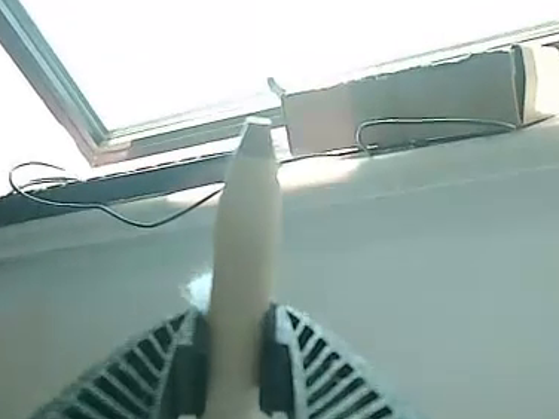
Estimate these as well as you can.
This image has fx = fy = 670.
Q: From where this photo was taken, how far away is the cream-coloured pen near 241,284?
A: 4.8 in.
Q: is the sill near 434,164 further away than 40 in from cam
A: No.
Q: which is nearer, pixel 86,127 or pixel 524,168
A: Pixel 524,168.
